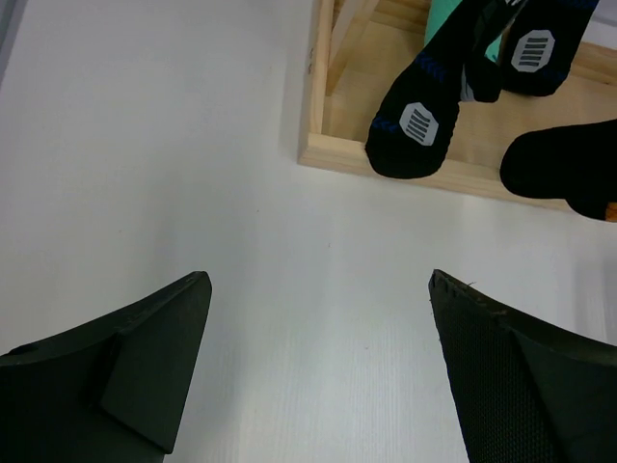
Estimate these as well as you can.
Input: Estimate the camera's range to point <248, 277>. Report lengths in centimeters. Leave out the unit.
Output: 38.8
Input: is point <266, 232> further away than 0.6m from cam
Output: No.
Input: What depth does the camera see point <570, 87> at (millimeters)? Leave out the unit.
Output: 553
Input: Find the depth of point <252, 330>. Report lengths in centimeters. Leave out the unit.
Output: 37.7
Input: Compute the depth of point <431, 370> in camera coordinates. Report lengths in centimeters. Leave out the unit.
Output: 41.1
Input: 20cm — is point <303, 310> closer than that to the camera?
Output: No.
